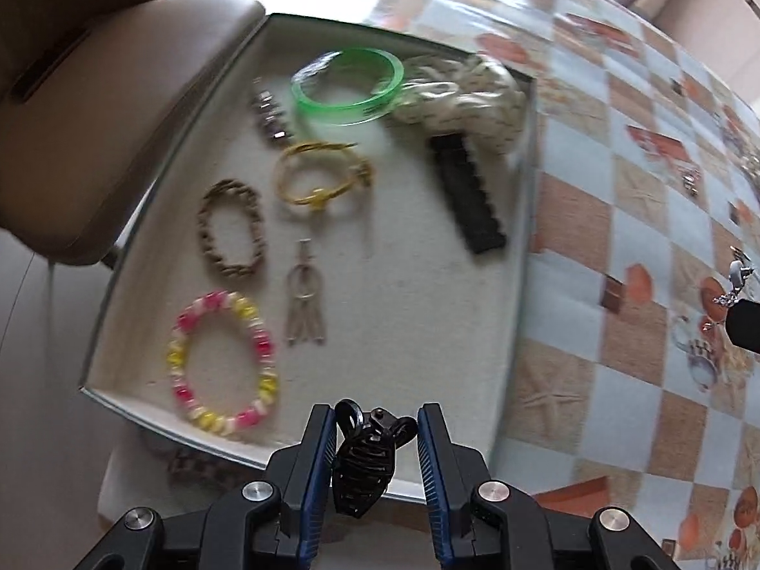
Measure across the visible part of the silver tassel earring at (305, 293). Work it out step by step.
True size ≈ 5.8 cm
Opposite edges: (305, 238), (305, 340)
Apparent size = 340 − 238 = 102 px
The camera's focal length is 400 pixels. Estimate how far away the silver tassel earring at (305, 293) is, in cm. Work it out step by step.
Distance = focal length × true size / apparent size = 400 × 5.8 / 102 = 22.7 cm
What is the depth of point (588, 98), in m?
0.29
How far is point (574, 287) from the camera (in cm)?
24.3
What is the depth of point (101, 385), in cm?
17.3
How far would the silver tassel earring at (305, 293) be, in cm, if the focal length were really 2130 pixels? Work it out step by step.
Distance = focal length × true size / apparent size = 2130 × 5.8 / 102 = 121.1 cm
